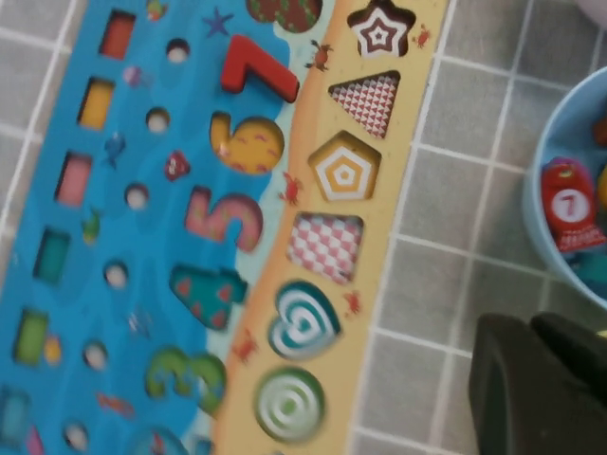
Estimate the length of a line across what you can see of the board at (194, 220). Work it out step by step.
Physical size: about 18.9 cm
Edge pixels: (31, 184), (382, 263)
Size in pixels = sqrt((382 - 31)^2 + (263 - 184)^2) = 360 px
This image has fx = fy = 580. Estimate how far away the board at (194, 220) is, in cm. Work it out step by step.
Distance = focal length * physical size / size in pixels = 580 * 18.9 / 360 = 30.4 cm
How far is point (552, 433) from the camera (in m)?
0.07
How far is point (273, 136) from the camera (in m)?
0.31
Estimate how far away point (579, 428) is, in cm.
7.0
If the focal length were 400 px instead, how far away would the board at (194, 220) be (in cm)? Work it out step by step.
Distance = focal length * physical size / size in pixels = 400 * 18.9 / 360 = 21.0 cm
